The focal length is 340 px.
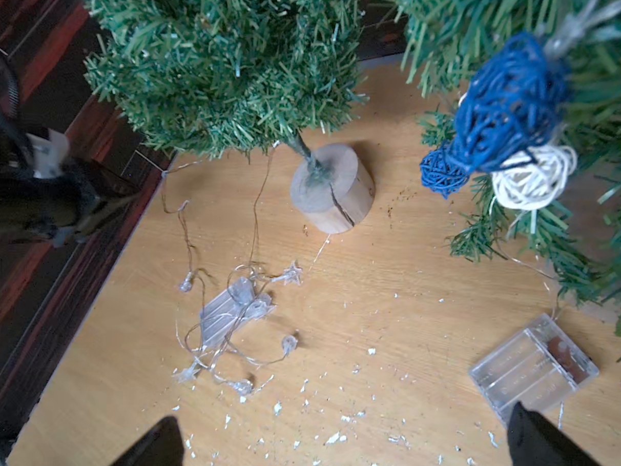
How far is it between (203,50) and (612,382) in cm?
35.8

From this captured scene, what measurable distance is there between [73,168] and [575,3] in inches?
20.23

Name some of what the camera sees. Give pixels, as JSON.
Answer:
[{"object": "star string lights", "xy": [291, 272]}]

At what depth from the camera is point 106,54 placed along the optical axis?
0.861 feet

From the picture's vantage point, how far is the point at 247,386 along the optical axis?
15.74 inches

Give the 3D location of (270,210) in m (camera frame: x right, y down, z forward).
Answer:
(-0.056, -0.030, 0.517)

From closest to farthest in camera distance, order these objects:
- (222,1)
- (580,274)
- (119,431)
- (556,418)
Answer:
(580,274)
(222,1)
(556,418)
(119,431)

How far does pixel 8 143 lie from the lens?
388 millimetres

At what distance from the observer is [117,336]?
0.580 metres

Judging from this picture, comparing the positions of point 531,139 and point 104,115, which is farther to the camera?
point 104,115

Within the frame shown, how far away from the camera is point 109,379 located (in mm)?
539

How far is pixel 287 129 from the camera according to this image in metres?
0.278

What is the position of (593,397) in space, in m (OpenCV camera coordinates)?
(0.208, 0.112, 0.231)

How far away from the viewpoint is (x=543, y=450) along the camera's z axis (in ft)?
0.252

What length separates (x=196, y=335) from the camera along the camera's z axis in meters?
0.483

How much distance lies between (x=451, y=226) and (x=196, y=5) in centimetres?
28.5

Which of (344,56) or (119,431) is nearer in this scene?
(344,56)

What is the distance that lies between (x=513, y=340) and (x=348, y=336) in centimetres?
15.7
